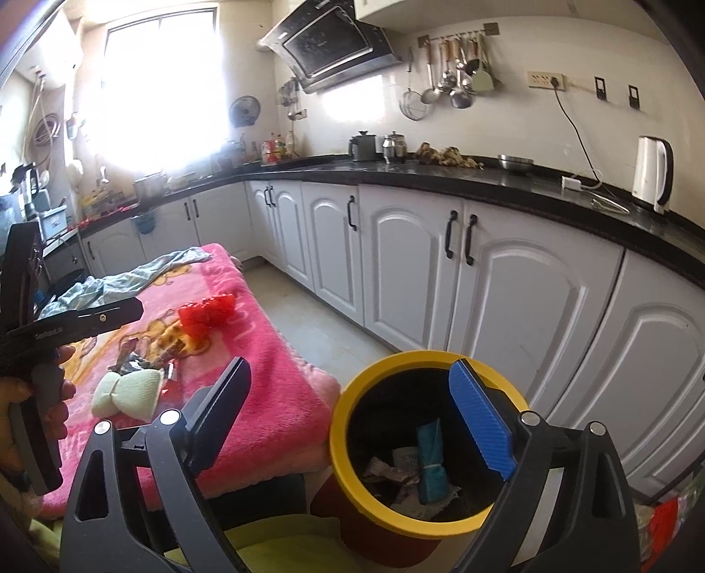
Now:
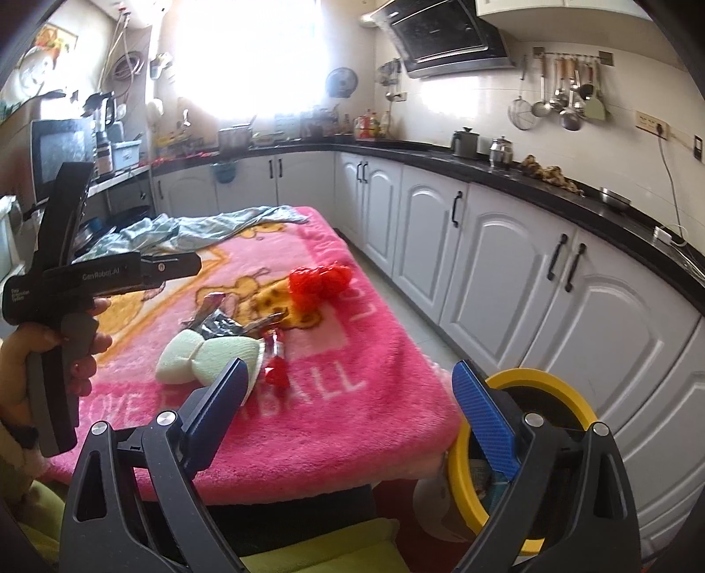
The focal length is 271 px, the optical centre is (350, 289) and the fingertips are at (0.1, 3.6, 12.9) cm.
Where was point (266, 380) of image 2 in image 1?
[163, 399]
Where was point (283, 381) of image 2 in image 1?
[179, 399]
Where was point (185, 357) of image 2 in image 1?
[107, 392]
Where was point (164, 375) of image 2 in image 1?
[95, 411]
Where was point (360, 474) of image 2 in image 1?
[243, 470]
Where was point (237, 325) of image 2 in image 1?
[146, 361]
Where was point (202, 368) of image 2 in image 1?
[119, 398]
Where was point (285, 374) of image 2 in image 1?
[180, 394]
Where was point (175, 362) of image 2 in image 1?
[101, 398]
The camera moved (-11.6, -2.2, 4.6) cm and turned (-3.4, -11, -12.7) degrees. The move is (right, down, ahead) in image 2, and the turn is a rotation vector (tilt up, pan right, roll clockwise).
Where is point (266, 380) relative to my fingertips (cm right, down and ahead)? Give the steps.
Same point in image 1: (163, 399)
Lens distortion: too large to triangulate
Depth ≈ 26.0 cm
Right of the camera ≈ -8.7 cm
Down from the camera ≈ 9.3 cm
Offset = (right, down, depth) − fingertips = (-8.7, 9.3, 26.0) − (0.1, 3.6, 12.9) = (-8.8, 5.7, 13.1) cm
Would closing now pinch that exact spot? no
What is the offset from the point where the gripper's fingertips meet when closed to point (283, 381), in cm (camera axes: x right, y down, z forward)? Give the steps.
Same point in image 1: (179, 399)
Lens distortion: too large to triangulate
Depth ≈ 26.9 cm
Right of the camera ≈ -7.0 cm
Down from the camera ≈ 9.6 cm
Offset = (right, down, depth) − fingertips = (-7.0, 9.6, 26.9) − (0.1, 3.6, 12.9) = (-7.1, 6.0, 14.0) cm
Would closing now pinch that exact spot? no
